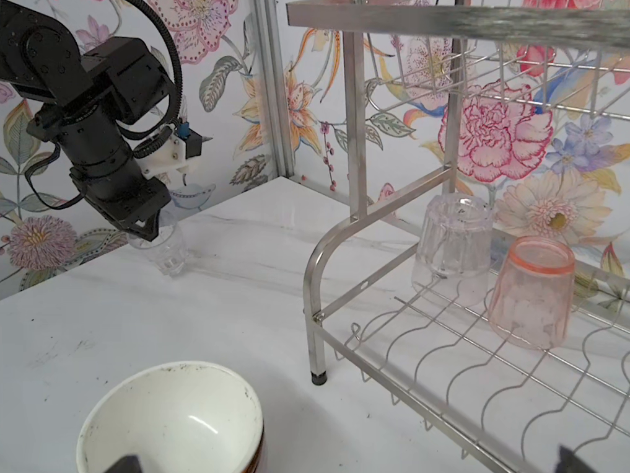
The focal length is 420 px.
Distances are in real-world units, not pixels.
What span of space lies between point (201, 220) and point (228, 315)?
25.7 cm

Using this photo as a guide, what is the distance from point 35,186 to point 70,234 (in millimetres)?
87

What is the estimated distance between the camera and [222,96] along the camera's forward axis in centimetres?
79.2

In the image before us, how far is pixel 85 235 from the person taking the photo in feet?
2.346

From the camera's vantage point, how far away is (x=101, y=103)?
0.431m

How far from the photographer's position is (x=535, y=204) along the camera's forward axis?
1.776 feet

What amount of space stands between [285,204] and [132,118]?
1.138ft

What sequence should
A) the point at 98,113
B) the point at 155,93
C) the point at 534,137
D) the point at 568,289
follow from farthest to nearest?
the point at 534,137 → the point at 155,93 → the point at 98,113 → the point at 568,289

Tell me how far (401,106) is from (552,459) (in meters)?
0.488

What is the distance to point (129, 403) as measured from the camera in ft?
1.057

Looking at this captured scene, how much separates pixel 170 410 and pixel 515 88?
20.04 inches

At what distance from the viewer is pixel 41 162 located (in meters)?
0.631

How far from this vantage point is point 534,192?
0.537 metres

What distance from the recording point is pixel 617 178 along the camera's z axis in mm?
460

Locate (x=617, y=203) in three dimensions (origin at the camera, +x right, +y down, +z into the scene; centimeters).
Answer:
(35.9, -3.7, 46.8)

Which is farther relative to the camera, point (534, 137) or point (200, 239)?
point (200, 239)

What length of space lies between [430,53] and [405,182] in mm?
195

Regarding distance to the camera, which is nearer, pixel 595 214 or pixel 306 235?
pixel 595 214

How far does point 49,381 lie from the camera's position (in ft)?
1.559

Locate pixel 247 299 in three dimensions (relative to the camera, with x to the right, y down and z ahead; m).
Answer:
(-0.087, 0.078, 0.557)

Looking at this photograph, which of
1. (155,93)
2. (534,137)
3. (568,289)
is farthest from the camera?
(534,137)

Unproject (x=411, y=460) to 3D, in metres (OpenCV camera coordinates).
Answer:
(0.085, 0.183, 0.357)

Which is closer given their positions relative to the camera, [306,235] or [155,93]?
[155,93]
